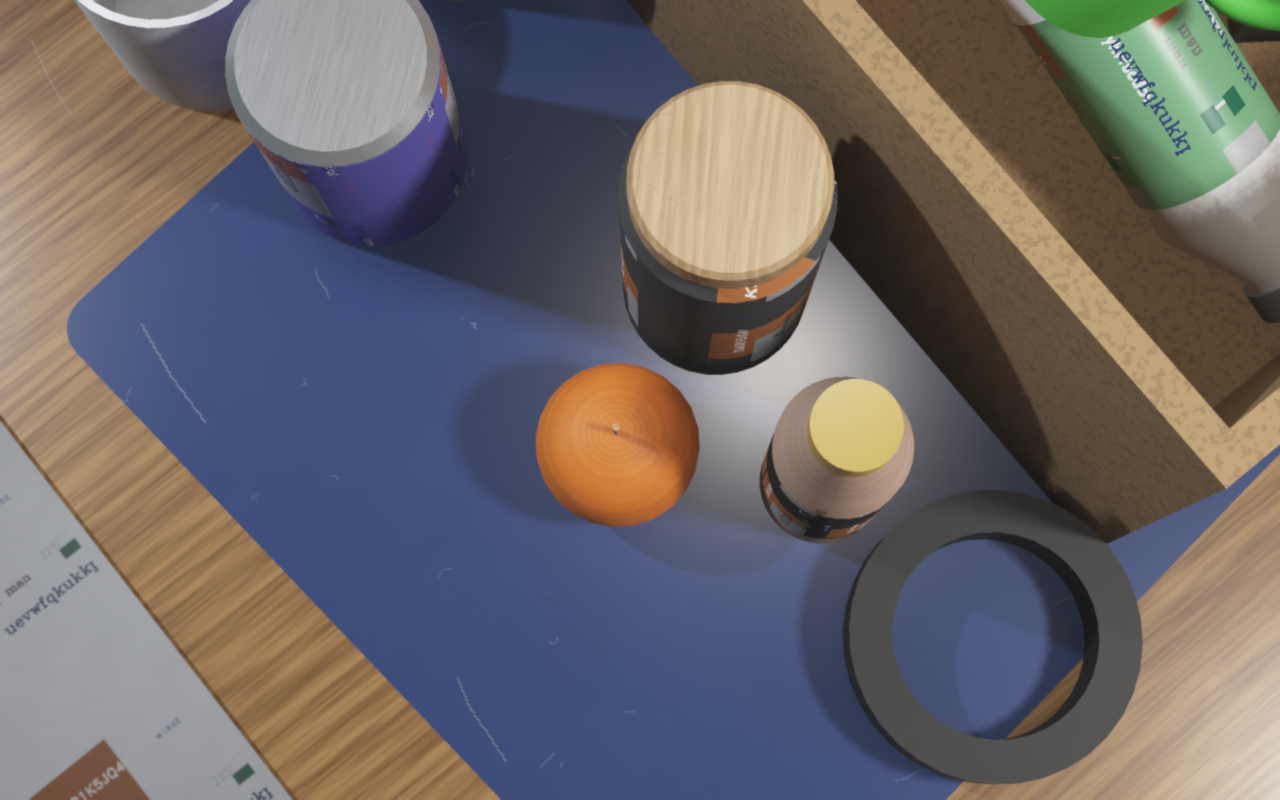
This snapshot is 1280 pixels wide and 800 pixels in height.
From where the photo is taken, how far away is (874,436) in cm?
60.3

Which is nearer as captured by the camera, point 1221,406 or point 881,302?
point 1221,406

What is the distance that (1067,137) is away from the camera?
0.752m

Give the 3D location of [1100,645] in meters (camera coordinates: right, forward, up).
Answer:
(0.169, 0.693, -0.090)

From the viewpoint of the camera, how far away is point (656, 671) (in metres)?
0.716

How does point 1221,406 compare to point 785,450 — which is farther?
point 1221,406

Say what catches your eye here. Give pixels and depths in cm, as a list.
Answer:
- can [350, 112]: 64.2 cm
- bottle [835, 459]: 60.1 cm

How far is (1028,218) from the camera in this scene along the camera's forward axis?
572 mm

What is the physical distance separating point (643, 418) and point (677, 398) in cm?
2.0

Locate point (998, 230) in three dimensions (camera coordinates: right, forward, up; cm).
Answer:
(10.9, 57.5, 5.2)

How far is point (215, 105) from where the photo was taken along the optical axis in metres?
0.752

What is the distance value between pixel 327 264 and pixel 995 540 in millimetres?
282

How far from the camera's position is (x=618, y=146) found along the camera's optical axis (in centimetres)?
75.5

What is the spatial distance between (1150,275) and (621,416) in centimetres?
22.3

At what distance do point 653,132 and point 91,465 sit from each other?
0.901 ft

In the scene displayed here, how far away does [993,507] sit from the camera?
70.3 centimetres

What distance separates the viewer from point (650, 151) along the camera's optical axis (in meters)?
0.604
